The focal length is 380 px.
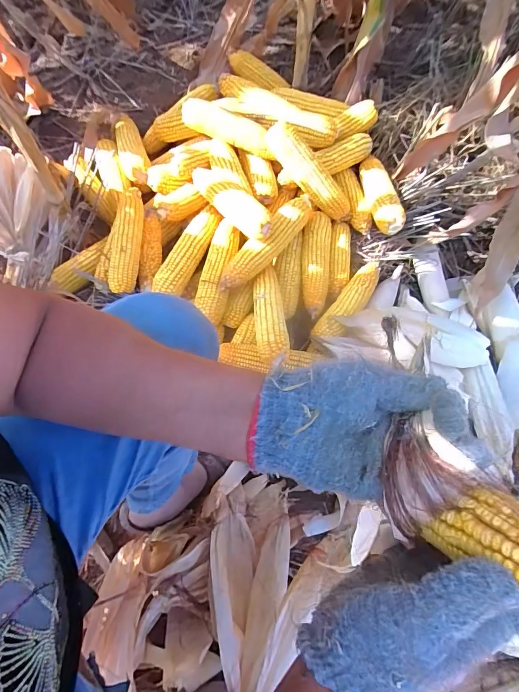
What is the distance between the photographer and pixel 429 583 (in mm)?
204

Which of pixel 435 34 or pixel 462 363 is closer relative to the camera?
pixel 462 363

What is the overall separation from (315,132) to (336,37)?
1.771ft

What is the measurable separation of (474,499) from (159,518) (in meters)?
0.540

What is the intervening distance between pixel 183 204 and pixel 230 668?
781mm

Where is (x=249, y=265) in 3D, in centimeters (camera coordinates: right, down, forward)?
(-1.8, -14.7, 68.6)

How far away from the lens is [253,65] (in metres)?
0.886

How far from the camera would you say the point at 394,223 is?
2.398 ft

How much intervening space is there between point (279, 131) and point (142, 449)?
0.630 m

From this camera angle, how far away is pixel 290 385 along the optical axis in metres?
0.257

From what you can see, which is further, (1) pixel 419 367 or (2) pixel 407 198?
(2) pixel 407 198

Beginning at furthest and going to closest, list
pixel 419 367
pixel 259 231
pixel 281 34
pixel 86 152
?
1. pixel 281 34
2. pixel 86 152
3. pixel 259 231
4. pixel 419 367

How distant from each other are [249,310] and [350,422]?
0.529 metres

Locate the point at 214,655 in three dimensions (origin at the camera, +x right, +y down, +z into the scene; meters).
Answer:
(-0.067, 0.454, 0.550)

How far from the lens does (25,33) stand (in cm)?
97.5

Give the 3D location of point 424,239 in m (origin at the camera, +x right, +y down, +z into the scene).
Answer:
(0.336, -0.218, 0.764)

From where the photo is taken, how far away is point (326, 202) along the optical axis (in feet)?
2.484

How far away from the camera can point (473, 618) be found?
0.190m

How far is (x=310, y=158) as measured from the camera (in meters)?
0.715

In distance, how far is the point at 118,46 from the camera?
0.978 metres

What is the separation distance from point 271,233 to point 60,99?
2.225 ft

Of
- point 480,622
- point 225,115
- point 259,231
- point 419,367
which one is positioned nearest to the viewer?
point 480,622

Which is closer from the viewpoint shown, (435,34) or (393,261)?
(393,261)
